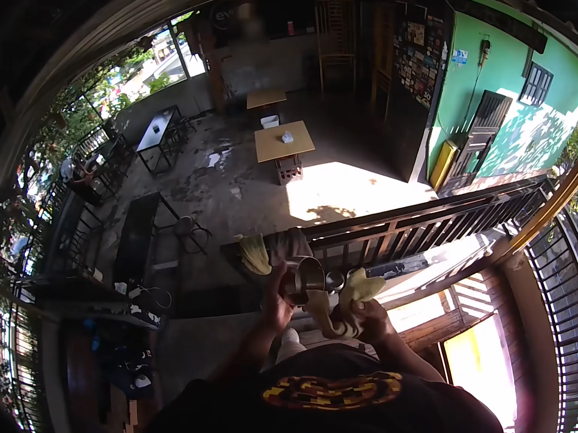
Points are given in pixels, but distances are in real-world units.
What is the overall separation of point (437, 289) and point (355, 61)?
320.4cm

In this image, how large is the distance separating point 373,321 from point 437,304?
1.381m

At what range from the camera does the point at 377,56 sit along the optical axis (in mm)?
2146

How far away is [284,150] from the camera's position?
223.8cm

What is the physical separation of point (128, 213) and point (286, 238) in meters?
2.185

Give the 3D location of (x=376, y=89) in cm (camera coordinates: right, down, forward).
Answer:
(117.3, -175.8, 264.7)

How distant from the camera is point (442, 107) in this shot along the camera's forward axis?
1613mm

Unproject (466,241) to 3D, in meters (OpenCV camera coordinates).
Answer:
(1.159, 0.158, 1.176)

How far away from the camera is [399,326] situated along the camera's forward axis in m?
1.234

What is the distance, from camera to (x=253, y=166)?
3.048 meters

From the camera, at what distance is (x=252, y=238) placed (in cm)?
81.6

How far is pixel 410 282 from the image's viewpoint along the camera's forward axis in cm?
150.6

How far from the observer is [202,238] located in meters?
2.427

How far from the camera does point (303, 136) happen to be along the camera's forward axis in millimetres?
2348

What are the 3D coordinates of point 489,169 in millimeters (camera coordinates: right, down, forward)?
(2886, -715, 2339)

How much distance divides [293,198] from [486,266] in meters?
2.101
